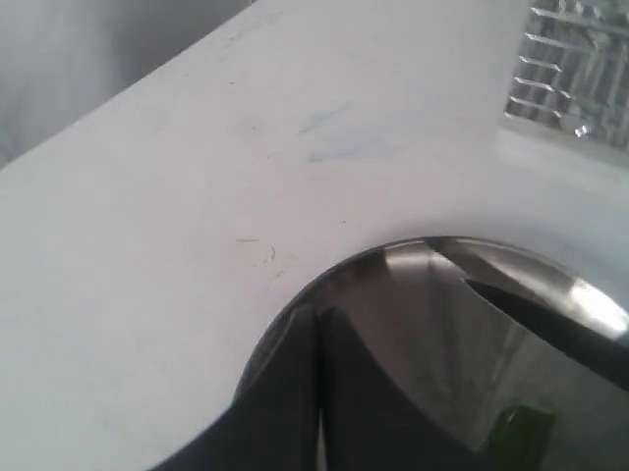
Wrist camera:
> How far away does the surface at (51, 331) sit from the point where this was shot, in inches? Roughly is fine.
I'd say 14 in.
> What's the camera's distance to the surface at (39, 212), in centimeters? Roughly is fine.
Approximately 43 cm.
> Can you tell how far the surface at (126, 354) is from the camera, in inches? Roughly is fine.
It's 14 in away.
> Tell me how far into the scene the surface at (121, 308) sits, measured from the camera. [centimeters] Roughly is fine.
Estimated at 37 cm.
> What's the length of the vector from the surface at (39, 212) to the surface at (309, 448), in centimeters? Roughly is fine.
Approximately 44 cm.
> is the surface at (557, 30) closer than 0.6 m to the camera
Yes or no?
yes
